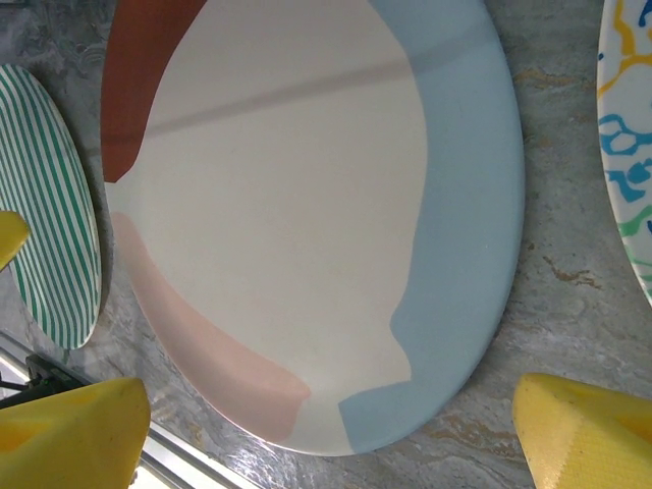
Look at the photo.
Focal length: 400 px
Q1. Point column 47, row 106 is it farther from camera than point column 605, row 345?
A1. Yes

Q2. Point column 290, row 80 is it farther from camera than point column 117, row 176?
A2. No

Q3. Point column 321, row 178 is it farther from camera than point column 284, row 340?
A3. No

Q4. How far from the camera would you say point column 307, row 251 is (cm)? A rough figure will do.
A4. 17 cm

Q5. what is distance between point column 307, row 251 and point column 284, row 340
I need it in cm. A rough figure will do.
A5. 5 cm

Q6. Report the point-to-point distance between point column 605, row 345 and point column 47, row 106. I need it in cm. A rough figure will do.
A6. 37 cm

